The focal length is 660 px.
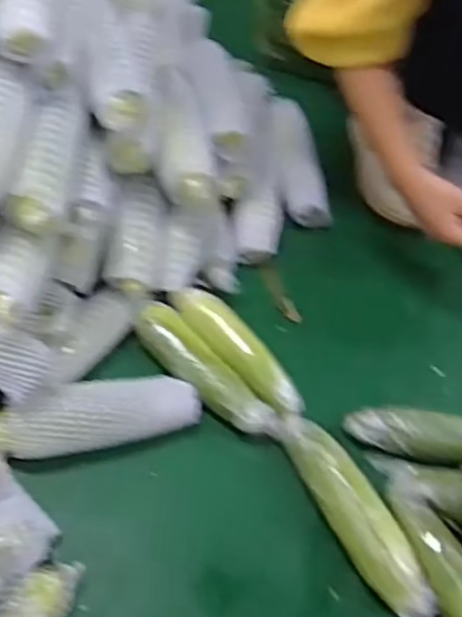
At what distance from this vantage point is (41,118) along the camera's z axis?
66.3 centimetres

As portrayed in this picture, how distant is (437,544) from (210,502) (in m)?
0.23

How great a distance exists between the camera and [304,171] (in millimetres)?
964

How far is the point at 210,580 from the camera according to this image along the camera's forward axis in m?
0.70

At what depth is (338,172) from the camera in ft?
3.41

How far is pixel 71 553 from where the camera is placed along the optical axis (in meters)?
0.69

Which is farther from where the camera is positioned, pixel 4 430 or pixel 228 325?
pixel 228 325

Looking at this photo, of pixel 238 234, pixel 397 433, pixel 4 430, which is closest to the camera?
pixel 4 430

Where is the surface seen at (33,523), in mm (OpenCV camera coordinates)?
(-199, 214, 647)

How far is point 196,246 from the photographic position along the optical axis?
2.744 feet

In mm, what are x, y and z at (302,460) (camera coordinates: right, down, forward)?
(73, 163, 733)

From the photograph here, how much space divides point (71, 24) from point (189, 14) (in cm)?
36.5

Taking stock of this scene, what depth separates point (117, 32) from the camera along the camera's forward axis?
783 millimetres

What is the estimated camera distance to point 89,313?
2.548 ft

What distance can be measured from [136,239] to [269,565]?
15.44 inches

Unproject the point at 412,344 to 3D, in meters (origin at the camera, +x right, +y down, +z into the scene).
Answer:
(0.224, 0.044, 0.875)

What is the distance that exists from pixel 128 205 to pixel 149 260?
2.82 inches

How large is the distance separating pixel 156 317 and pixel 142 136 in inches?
8.44

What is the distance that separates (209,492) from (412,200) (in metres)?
0.42

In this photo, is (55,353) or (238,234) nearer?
(55,353)

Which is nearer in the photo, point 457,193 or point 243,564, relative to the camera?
point 243,564

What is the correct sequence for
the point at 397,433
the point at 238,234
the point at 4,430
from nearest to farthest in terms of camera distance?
the point at 4,430 → the point at 397,433 → the point at 238,234

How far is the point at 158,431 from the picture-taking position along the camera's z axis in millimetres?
734
